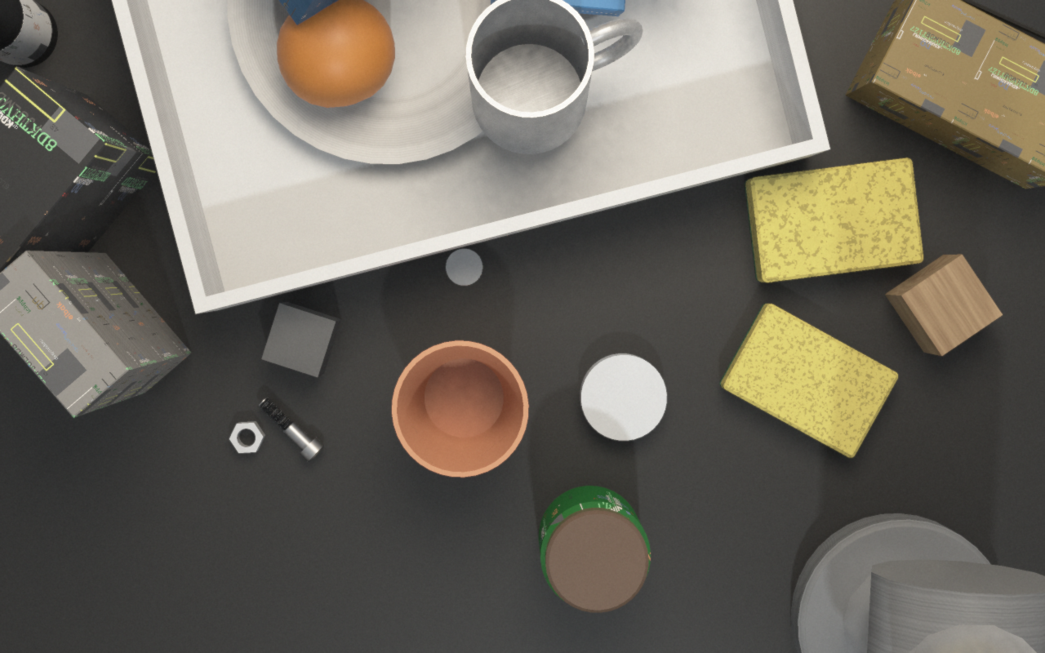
Give the 3D distance separating the nut located at 240,444 and the block located at 944,304.
=> around 460 mm
Need depth of the spot at 603,365 from the camera.
=> around 1079 mm
How far is the coin located at 464,267 from where the picture was taken?
=> around 1093 mm
How much distance lies between the spot at 603,557 and the cap located at 623,397, point to point?
=> around 121 mm
What's the camera depth reading for the cap located at 623,397?
=> around 1079 mm
What distance is the spot at 279,85 from the camera at?
=> around 1073 mm
So how far away from us is the spot at 756,129 in this picture?
=> around 1090 mm
Using depth, how far is the spot at 603,365 from the coin located at 464,267?
=> around 112 mm
